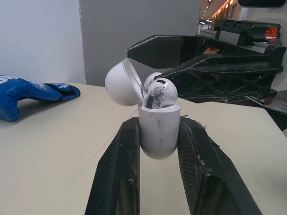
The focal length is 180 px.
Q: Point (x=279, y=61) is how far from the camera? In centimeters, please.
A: Somewhere near 10.7 centimeters.
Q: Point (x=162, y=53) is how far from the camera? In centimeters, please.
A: Somewhere near 14.2 centimeters.
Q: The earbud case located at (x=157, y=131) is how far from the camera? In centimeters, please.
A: Somewhere near 8.0 centimeters.
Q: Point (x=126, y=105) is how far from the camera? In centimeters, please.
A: Somewhere near 8.8 centimeters.
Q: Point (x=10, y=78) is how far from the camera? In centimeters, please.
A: Somewhere near 45.6 centimeters.
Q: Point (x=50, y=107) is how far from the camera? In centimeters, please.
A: Somewhere near 56.3 centimeters.
